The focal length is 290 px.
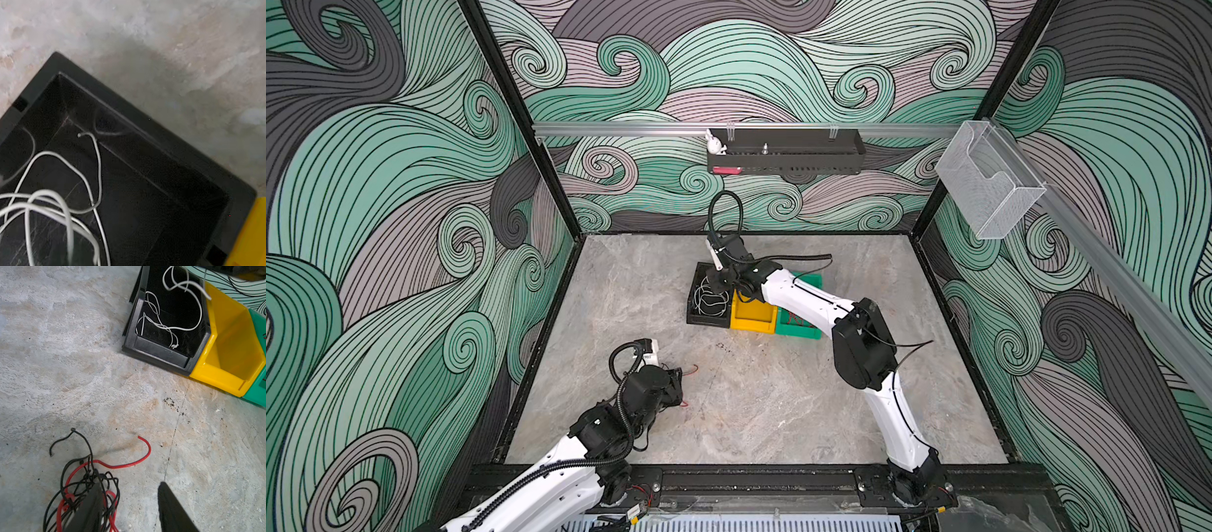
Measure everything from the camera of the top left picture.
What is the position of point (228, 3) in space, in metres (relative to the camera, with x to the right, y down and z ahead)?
(0.083, -0.110, 0.273)

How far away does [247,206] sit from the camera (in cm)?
15.0

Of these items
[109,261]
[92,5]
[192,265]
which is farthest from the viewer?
[92,5]

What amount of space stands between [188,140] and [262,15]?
0.13 metres

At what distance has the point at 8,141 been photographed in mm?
145

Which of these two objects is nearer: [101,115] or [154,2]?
[101,115]

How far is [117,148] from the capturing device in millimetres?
211

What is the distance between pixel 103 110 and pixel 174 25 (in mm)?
142

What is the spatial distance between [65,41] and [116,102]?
0.389 feet

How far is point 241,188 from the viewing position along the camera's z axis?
15.1 centimetres

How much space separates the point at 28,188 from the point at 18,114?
0.267ft

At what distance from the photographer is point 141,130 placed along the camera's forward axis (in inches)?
5.94

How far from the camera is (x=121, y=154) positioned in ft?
0.71

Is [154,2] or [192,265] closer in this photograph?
[192,265]

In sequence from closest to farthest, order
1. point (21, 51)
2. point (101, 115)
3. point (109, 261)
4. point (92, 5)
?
point (101, 115)
point (109, 261)
point (21, 51)
point (92, 5)

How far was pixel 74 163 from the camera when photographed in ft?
0.71

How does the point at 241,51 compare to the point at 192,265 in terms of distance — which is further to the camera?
the point at 241,51

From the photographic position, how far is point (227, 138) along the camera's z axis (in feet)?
0.80

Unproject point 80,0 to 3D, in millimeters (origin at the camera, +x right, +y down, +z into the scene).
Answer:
(-48, -114, 253)

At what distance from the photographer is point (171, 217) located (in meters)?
0.22

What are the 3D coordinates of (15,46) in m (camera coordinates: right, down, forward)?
(-0.102, -0.070, 0.233)

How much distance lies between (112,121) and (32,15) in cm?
14.8

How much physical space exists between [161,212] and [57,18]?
17.1 centimetres
